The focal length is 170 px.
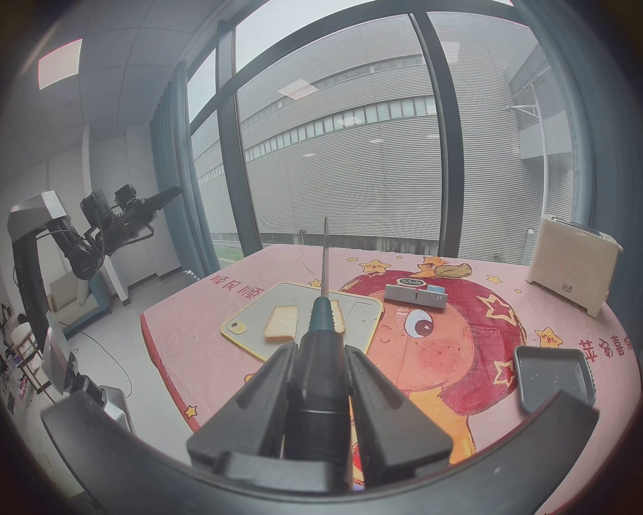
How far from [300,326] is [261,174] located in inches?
49.18

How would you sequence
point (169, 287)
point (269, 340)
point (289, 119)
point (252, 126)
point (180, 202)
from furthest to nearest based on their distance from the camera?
point (169, 287), point (180, 202), point (252, 126), point (289, 119), point (269, 340)

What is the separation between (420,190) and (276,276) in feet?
2.428

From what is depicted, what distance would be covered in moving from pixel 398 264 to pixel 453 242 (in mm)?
394

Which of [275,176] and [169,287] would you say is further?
[169,287]

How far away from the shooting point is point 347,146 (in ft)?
2.677

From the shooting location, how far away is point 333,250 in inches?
24.38

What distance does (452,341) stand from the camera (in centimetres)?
20.6

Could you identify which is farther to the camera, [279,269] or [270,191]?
[270,191]

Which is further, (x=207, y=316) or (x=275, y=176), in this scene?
(x=275, y=176)

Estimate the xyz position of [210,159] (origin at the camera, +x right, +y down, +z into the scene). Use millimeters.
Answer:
(-1091, -974, 1400)

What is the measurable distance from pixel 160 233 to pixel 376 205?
133.24 inches

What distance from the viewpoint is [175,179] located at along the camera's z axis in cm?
139.6

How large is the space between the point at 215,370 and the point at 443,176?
36.99 inches

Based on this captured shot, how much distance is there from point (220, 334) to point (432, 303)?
0.390 meters

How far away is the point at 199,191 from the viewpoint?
4.784 feet

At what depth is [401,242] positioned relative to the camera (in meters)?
0.872

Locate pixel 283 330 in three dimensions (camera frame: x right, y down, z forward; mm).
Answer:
(-61, 116, 264)

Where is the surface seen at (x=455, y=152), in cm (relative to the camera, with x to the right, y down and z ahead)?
(50.2, -39.4, 48.9)

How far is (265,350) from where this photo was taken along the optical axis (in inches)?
9.52

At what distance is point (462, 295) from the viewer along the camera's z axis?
291 millimetres

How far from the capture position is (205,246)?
5.422 ft

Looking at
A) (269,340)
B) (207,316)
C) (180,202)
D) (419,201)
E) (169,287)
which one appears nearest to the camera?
(269,340)
